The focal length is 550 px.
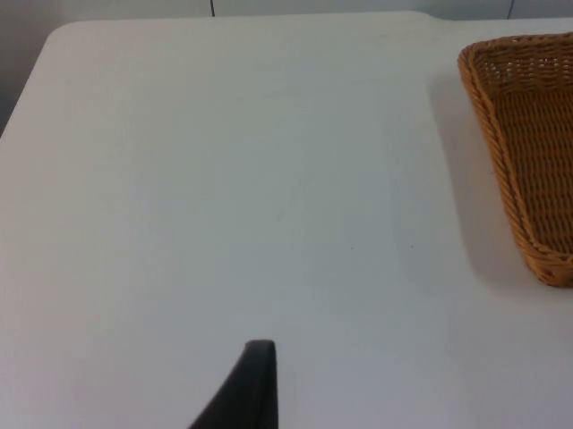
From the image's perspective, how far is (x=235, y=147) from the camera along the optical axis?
58.0 cm

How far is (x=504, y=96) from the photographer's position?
24.05 inches

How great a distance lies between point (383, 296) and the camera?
1.498 feet

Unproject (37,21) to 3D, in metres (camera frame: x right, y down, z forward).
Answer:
(-0.351, -0.283, 0.768)

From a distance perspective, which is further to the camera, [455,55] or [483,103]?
[455,55]

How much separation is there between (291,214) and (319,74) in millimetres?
228

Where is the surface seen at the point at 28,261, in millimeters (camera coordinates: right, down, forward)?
(-230, 33, 486)

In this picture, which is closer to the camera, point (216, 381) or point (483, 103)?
point (216, 381)

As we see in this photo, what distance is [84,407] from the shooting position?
1.307 ft

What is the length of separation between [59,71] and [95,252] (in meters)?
0.301

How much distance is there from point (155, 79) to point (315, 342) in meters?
0.399

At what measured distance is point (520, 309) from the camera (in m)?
0.447

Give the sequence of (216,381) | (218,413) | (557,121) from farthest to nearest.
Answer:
(557,121) > (216,381) > (218,413)

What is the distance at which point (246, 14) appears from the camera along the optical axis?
0.760 m

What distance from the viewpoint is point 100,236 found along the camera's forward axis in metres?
0.503

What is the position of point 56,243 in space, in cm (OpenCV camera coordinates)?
(-21.0, 1.7, 49.9)

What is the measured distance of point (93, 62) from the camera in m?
0.688

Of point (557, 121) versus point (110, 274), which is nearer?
point (110, 274)

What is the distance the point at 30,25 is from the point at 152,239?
0.464 metres

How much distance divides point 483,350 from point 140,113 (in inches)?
17.02

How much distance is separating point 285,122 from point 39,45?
42.3 centimetres

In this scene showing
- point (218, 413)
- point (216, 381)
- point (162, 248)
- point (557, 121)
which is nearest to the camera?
point (218, 413)

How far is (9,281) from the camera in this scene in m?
0.472
